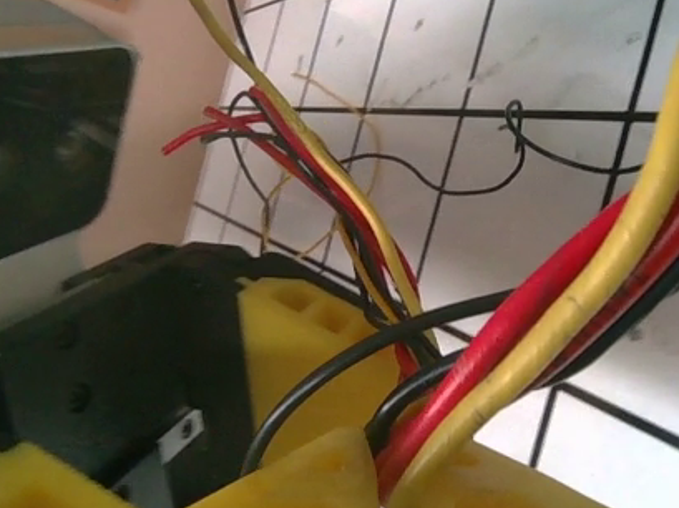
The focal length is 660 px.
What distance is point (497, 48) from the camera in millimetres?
301

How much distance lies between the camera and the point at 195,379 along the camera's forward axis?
174mm

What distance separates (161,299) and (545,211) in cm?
15.8

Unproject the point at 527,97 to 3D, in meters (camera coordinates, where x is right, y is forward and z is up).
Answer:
(0.081, 0.278, 0.068)

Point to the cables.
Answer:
(644, 218)

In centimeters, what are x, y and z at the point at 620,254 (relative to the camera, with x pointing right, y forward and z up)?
(2.3, 5.3, 0.0)

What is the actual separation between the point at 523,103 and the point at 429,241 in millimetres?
82

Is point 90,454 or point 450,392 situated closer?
point 450,392

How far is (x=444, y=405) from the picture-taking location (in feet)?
0.218

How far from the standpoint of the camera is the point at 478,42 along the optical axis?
0.314 m

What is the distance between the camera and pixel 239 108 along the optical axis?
62.0cm

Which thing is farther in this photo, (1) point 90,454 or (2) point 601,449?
(2) point 601,449

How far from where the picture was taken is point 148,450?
166 millimetres

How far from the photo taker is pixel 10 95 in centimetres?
10.8

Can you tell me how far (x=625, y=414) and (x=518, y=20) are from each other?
0.179 metres

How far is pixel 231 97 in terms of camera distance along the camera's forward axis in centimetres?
64.3

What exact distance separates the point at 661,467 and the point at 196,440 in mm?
138

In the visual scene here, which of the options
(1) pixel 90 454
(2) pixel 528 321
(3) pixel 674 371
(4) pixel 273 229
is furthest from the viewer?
(4) pixel 273 229
